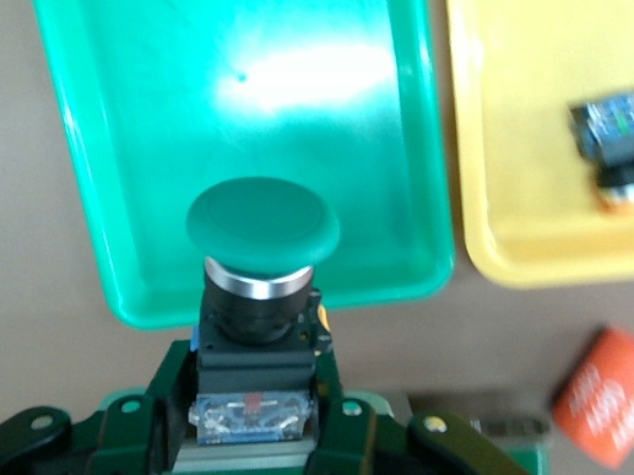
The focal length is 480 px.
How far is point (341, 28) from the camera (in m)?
0.32
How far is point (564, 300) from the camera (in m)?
0.34
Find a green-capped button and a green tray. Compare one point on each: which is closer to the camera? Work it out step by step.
Green-capped button: at (263, 226), depth: about 12.6 cm
Green tray: at (232, 39), depth: about 32.6 cm
Compare the depths: 12.6 < 32.6
Answer: green-capped button
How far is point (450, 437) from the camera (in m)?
0.10
